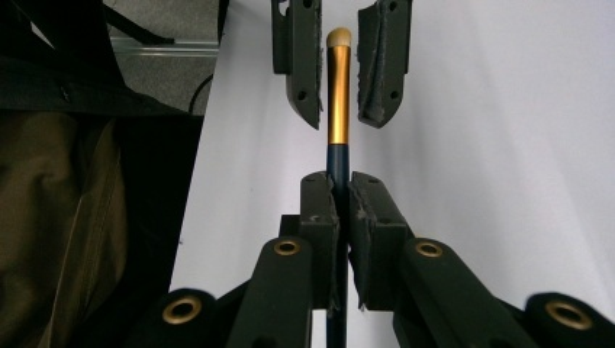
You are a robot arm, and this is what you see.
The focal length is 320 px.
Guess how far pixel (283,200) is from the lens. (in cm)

22.3 cm or so.

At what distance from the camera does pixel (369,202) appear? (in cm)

Around 7.9 cm.

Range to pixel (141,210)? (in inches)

Somewhere near 12.8 in.

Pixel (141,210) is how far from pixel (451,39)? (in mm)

Roughly 353 mm.

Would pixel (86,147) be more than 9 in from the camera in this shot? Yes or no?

yes

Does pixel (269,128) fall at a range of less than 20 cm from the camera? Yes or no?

no

